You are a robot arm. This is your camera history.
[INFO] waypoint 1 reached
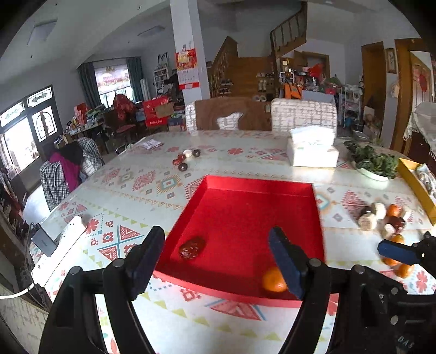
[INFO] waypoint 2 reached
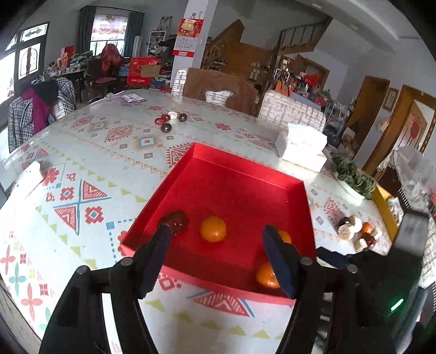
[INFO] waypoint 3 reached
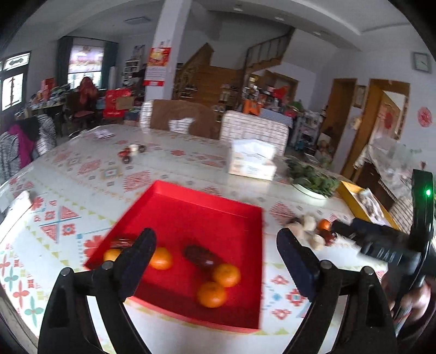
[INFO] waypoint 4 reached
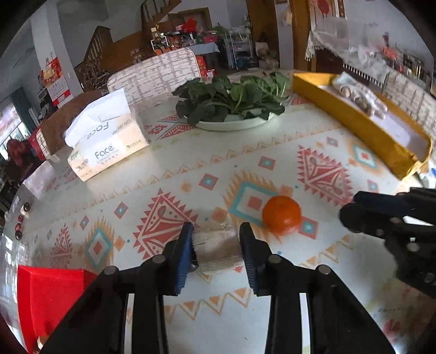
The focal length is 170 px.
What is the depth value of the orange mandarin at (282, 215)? Depth: 4.6 inches.
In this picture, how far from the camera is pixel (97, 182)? It's 8.8 inches away.
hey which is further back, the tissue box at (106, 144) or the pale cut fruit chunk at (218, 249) The tissue box, I'd say.
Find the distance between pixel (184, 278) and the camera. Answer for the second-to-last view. 8.1 inches or so.
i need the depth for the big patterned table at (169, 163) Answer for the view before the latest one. About 19.1 inches from the camera.
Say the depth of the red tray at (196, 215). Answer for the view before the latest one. About 12.7 inches.
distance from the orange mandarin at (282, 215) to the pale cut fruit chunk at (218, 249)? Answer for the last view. approx 2.1 inches
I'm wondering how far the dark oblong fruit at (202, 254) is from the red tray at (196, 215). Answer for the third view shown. Approximately 4.3 inches.
